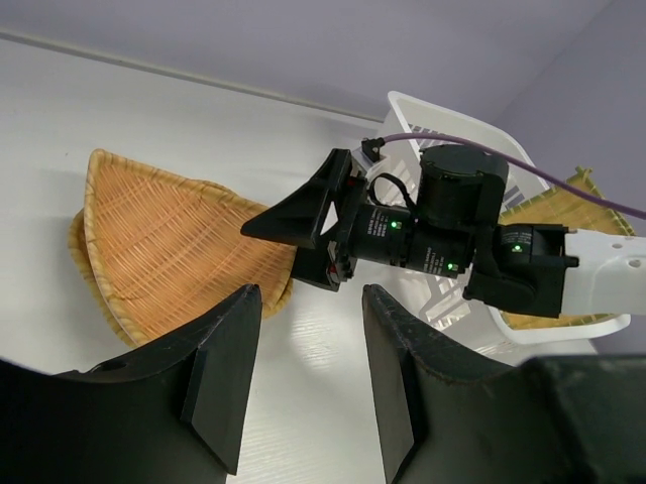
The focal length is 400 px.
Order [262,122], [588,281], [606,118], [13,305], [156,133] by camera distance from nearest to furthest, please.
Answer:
[588,281], [13,305], [156,133], [262,122], [606,118]

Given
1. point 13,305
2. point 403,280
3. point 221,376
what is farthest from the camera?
point 403,280

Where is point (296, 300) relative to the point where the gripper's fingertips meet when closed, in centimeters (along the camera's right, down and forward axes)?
(-3.1, 4.9, 33.8)

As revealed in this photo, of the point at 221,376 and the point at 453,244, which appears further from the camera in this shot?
the point at 453,244

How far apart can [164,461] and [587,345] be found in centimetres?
85.9

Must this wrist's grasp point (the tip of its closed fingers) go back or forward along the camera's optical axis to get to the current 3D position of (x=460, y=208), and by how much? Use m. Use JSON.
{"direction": "forward", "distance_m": 0.167}

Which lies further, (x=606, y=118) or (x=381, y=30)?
(x=606, y=118)

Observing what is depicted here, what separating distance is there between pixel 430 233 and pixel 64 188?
39.4 centimetres

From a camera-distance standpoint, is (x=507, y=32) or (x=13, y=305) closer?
(x=13, y=305)

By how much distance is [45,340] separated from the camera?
344 mm

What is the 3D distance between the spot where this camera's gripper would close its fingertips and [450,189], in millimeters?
199

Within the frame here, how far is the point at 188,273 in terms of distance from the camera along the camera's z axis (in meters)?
0.405

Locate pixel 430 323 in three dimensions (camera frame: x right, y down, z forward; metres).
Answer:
(0.142, 0.103, 0.537)

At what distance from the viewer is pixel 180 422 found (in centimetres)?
6.9

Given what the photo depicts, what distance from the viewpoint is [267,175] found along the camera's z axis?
1.944 ft

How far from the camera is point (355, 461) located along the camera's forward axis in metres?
0.408

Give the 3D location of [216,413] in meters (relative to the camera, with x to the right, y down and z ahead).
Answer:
(-0.025, 0.039, 0.091)

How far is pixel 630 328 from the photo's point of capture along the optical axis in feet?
2.401

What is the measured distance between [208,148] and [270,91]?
0.240 meters

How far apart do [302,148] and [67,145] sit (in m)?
0.340

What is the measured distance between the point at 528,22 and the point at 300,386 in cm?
81.3

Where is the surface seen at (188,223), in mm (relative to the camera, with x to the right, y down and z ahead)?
(-150, -27, 430)

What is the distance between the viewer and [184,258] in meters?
0.411

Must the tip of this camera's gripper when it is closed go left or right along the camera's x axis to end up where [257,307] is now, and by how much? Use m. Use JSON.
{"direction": "left", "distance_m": 0.019}

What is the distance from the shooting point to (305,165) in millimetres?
647

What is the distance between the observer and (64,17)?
21.72 inches

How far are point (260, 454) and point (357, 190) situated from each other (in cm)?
26.7
